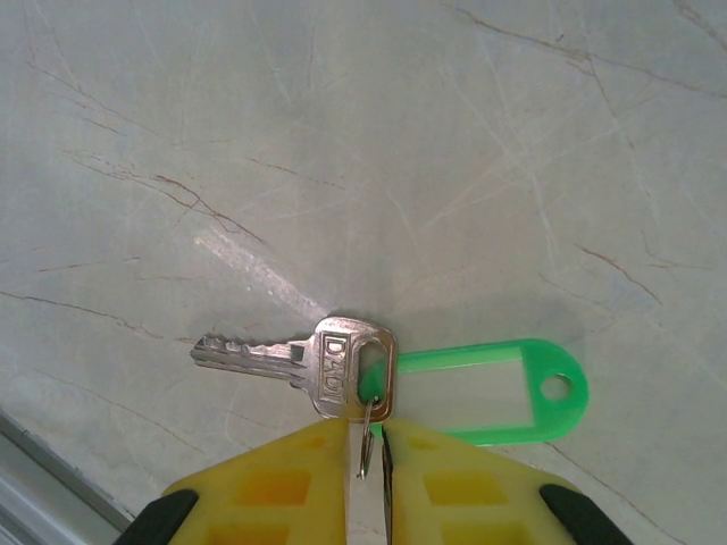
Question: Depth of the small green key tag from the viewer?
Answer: 100 millimetres.

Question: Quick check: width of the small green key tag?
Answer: 23 millimetres.

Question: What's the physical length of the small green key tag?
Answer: 41 millimetres.

